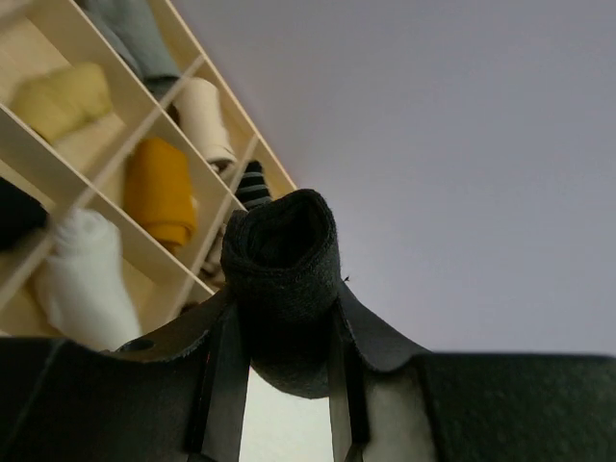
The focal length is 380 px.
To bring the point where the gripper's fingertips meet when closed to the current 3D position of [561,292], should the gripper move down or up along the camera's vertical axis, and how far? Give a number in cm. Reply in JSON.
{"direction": "down", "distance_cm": 7.5}

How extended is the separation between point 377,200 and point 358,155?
0.081 meters

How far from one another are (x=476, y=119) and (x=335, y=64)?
167 mm

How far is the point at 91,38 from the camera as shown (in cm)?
29.5

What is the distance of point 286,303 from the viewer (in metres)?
0.103

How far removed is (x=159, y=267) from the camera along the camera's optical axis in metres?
0.314

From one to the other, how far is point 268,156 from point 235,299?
15.93 inches

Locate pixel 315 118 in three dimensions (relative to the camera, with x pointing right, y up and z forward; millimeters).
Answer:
(11, 140, 459)

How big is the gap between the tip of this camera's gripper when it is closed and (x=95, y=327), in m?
0.169

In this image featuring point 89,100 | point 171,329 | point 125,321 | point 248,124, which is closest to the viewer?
point 171,329

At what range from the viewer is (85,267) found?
229 millimetres

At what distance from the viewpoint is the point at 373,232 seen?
58.5 cm

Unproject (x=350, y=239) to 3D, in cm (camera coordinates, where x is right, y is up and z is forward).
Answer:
(7.1, -0.9, 60.8)

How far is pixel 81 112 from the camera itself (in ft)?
0.916

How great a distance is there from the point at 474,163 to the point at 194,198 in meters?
0.328

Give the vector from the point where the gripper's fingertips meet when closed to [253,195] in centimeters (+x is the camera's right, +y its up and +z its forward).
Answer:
(-5.6, 6.2, 29.2)

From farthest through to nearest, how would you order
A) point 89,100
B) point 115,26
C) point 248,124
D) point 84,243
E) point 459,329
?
point 459,329, point 248,124, point 115,26, point 89,100, point 84,243

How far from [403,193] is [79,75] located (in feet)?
1.275

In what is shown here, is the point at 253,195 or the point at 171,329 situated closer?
the point at 171,329

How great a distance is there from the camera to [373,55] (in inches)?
15.22

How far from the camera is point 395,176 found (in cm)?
49.6

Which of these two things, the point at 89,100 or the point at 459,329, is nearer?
the point at 89,100

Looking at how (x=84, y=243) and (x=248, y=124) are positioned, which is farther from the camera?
(x=248, y=124)

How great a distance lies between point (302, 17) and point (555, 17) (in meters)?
0.229

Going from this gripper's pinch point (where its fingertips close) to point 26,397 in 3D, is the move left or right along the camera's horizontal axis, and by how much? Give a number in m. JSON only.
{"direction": "left", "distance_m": 0.017}

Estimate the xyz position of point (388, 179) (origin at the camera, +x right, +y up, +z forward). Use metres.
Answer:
(0.109, 0.072, 0.501)

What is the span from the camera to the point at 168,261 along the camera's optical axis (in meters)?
0.312
